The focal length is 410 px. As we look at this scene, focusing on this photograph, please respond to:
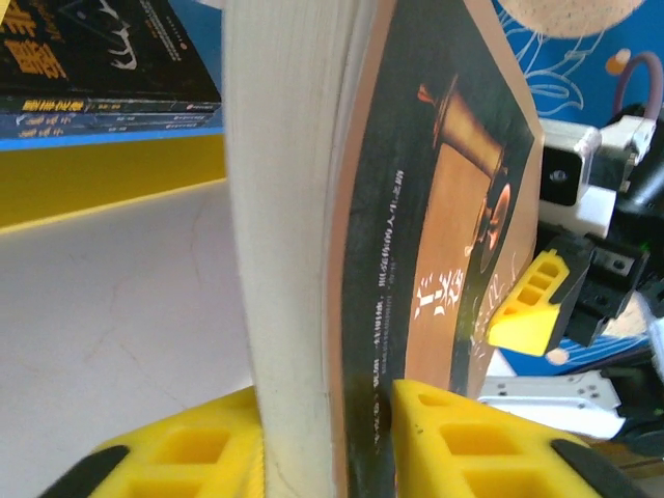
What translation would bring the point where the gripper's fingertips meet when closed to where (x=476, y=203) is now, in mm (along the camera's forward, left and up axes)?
(45, -48, 50)

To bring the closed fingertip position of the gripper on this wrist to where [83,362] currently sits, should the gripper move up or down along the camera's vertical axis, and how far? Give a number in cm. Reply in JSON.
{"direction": "down", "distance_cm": 6.7}

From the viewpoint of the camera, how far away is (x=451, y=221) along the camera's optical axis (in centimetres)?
12.1

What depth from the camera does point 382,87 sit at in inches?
3.06

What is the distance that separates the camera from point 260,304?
2.65 inches

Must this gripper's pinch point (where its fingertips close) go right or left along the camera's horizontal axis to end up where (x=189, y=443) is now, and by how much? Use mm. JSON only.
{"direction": "left", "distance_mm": 27}

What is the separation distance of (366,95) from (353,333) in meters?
0.04

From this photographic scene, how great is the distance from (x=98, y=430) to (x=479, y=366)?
12.56 inches

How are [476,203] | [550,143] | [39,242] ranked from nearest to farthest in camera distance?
1. [476,203]
2. [550,143]
3. [39,242]

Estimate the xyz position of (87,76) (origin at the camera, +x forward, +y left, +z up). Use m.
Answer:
(0.281, 0.170, 0.120)

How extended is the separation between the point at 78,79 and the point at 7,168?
0.601 feet

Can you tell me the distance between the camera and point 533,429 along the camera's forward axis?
0.219 feet

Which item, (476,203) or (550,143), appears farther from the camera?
(550,143)

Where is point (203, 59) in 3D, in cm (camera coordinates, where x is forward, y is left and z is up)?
(43.7, 13.9, 20.4)

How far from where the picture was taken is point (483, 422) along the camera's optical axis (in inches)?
2.75

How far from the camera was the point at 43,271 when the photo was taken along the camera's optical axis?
37.3cm

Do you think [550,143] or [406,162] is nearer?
[406,162]

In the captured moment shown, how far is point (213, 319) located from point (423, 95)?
0.45 m

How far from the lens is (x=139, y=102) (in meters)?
0.31

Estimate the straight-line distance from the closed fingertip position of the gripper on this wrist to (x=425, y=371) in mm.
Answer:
44

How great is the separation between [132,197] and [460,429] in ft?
1.61

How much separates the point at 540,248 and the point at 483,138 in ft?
0.48

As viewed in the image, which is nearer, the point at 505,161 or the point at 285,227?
the point at 285,227

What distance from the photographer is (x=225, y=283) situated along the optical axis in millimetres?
532

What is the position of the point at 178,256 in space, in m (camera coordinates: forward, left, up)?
(0.497, 0.188, -0.010)

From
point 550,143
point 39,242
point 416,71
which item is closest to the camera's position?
point 416,71

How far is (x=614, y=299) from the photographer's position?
23.8cm
